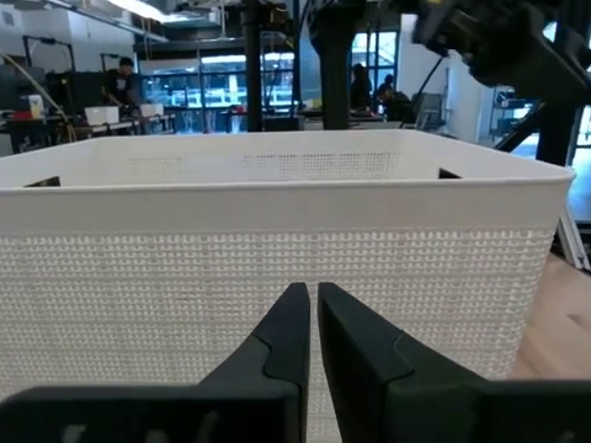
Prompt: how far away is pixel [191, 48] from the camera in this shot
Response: 533.1 cm.

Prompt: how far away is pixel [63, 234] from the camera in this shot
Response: 18.9 cm.

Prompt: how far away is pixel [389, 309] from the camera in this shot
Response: 20.7 cm.

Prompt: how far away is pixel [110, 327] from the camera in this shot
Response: 20.9 cm.

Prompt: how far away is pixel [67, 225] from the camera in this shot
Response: 18.7 cm.

